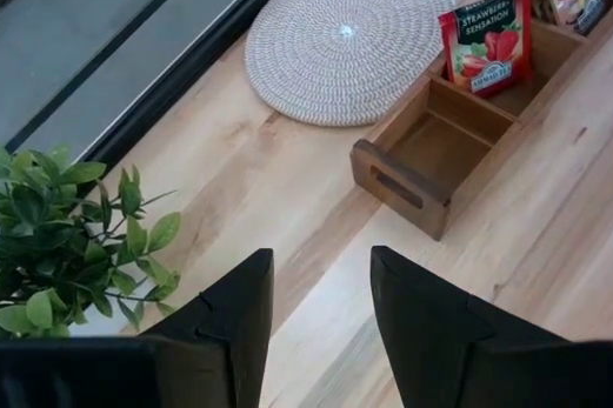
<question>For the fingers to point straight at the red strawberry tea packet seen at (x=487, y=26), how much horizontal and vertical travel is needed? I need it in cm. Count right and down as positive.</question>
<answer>[12.5, -7.9]</answer>
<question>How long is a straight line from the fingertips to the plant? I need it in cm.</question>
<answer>18.8</answer>
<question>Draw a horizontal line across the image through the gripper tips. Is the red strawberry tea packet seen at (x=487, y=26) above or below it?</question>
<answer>above</answer>
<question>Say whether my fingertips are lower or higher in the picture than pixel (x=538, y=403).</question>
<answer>higher</answer>
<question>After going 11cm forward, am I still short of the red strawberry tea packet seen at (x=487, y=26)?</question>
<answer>yes</answer>
